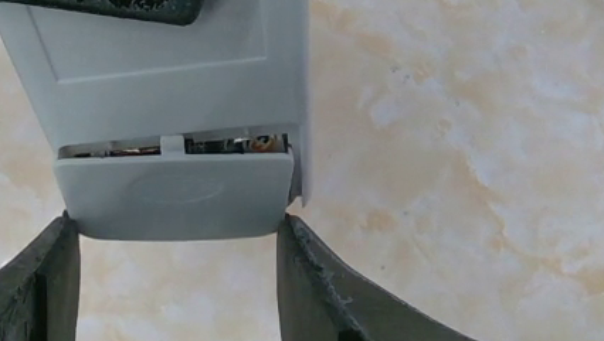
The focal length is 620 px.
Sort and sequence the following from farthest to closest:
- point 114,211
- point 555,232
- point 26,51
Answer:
1. point 555,232
2. point 114,211
3. point 26,51

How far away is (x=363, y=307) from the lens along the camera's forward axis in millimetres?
94

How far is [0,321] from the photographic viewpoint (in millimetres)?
79

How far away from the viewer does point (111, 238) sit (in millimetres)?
134

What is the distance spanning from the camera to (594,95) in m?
0.329

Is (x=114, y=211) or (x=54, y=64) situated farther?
(x=114, y=211)

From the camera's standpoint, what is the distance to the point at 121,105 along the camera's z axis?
11.1 centimetres

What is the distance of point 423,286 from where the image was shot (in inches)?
12.80

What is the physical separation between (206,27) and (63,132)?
0.037 meters

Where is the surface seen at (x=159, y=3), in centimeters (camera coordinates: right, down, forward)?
(-2.1, -2.4, 8.6)

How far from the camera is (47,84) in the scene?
103 mm

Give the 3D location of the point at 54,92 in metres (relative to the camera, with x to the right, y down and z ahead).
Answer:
(-0.045, -0.014, 0.105)

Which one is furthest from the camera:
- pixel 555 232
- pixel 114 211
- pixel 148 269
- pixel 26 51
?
pixel 555 232

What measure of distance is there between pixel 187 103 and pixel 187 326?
0.735 feet

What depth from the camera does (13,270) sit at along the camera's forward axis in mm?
99

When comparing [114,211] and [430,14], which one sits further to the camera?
[430,14]

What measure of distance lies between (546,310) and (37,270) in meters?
0.290

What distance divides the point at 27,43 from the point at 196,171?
4.3cm

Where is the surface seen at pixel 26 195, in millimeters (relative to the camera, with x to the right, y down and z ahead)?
(-143, 14, 301)

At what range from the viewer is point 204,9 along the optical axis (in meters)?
0.097

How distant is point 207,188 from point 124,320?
210mm

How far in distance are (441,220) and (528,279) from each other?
0.052 meters

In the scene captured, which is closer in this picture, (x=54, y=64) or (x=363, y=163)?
(x=54, y=64)
